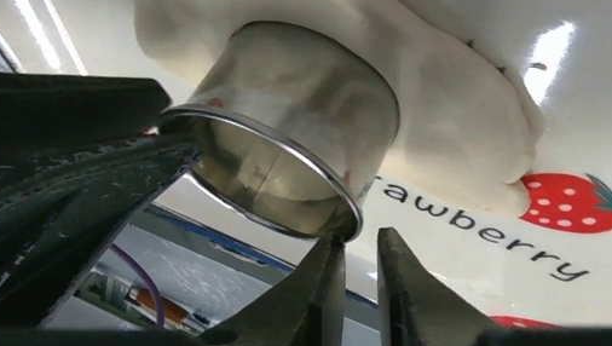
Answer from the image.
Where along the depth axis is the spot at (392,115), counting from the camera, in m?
0.143 m
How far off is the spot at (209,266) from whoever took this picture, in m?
0.434 m
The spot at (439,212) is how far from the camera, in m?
0.187 m
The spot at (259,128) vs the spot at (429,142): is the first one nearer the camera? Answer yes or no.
Yes
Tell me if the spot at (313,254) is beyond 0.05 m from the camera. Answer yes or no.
Yes
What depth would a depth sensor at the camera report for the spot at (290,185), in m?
0.160 m
